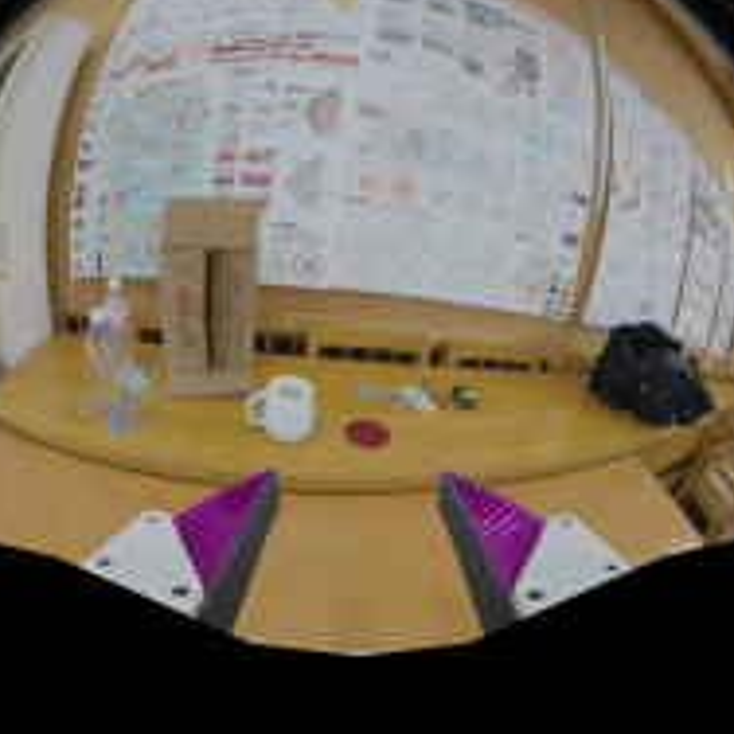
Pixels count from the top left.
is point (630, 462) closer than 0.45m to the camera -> Nope
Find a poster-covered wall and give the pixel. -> (353, 107)
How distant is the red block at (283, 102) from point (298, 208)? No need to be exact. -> Not visible
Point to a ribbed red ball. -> Not in this picture
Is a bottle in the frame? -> Yep
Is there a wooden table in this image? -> Yep
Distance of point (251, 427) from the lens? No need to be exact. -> 0.63m
